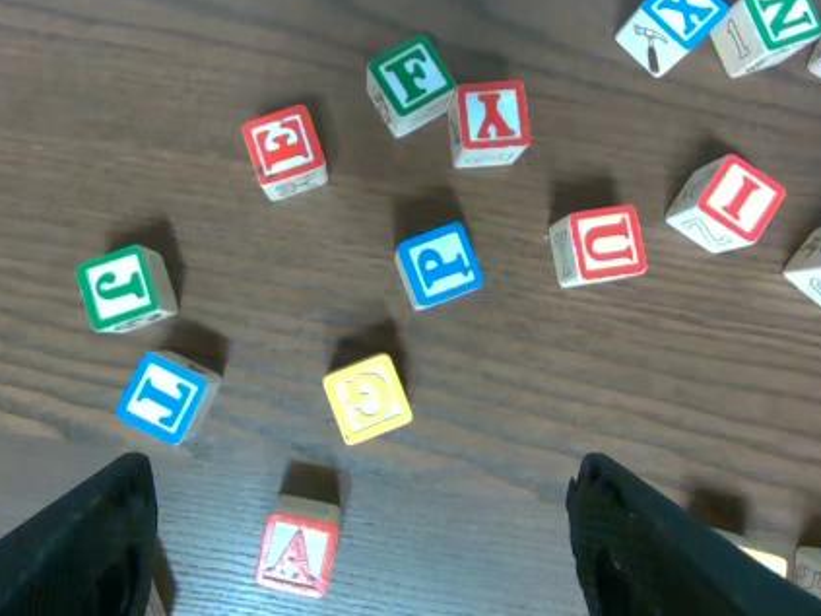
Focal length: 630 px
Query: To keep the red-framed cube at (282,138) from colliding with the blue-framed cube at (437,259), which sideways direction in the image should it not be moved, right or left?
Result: right
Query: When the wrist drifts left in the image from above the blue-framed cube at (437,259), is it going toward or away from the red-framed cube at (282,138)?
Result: toward
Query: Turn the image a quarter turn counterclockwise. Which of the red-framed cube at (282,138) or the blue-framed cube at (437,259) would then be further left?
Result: the red-framed cube
